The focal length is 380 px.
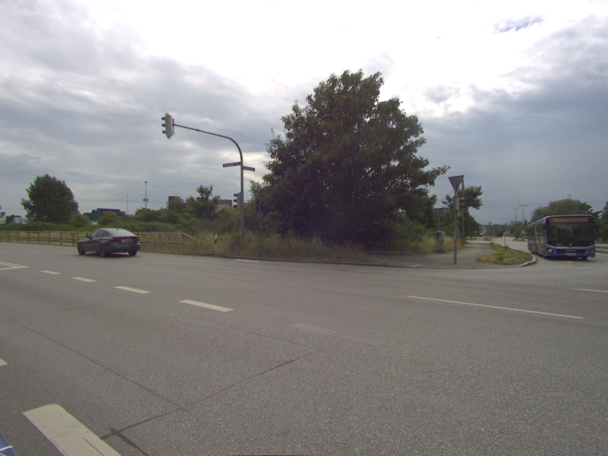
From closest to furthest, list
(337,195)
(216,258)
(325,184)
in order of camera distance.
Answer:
(216,258) < (337,195) < (325,184)

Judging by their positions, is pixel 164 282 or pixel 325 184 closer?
pixel 164 282

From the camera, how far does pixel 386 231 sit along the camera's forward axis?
23.0m

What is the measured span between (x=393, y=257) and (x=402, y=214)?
5802 mm

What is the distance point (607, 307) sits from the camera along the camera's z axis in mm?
7352

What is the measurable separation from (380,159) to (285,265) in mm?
8157

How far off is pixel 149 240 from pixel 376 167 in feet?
42.0

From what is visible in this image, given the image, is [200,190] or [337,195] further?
[200,190]

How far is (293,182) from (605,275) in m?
13.6

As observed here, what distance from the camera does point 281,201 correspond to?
23830 mm

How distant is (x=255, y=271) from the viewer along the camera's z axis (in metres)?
13.0

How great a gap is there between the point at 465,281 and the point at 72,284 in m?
10.8

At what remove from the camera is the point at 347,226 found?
21.6 m

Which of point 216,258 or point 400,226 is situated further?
point 400,226

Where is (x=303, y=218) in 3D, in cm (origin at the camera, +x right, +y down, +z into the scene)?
(-4, -65, 2595)

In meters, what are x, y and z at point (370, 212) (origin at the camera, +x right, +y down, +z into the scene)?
(3.78, -0.88, 22.10)

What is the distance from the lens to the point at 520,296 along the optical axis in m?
8.34

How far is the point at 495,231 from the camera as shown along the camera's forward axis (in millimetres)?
78944

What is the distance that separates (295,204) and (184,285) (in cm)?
1370

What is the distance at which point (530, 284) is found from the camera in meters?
10.5

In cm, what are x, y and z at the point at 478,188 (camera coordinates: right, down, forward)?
(2396, -536, 5432)

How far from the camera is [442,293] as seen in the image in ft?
28.4

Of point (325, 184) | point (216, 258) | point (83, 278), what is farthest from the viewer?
point (325, 184)
